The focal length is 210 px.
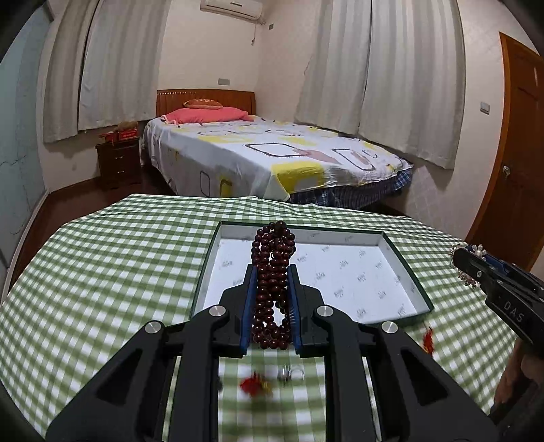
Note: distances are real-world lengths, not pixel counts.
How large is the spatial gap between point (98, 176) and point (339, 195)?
242.6cm

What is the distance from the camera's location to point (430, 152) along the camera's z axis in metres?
1.225

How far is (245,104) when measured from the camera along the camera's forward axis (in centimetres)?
257.3

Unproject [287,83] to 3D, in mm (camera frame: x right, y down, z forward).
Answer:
(189, -1675, 2160)

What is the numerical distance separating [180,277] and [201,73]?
268.0 cm

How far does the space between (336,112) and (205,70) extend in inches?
66.87

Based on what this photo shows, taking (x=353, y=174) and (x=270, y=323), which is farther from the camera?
(x=353, y=174)

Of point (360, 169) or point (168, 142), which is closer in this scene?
point (360, 169)

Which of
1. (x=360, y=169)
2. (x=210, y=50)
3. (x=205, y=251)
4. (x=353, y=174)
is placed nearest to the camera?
(x=205, y=251)

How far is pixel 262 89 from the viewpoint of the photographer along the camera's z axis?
2477mm

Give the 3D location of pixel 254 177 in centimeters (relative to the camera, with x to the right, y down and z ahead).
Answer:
(-5.1, -12.8, 61.7)

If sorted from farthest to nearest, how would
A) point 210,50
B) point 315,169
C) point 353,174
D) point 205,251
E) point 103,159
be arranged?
point 210,50 > point 103,159 > point 353,174 > point 315,169 > point 205,251

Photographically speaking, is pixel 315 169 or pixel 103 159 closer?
pixel 315 169

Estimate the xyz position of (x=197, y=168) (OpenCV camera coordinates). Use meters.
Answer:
(-0.339, -0.240, 0.900)

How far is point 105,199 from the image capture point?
145.6cm

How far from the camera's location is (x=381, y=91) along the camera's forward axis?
4.398 ft

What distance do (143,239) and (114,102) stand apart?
216.4 centimetres

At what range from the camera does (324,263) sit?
35.1cm

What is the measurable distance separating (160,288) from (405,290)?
0.394 metres

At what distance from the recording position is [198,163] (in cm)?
88.5

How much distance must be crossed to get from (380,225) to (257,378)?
0.509 m

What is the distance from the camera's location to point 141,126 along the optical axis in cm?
181.2

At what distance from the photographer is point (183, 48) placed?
1685mm
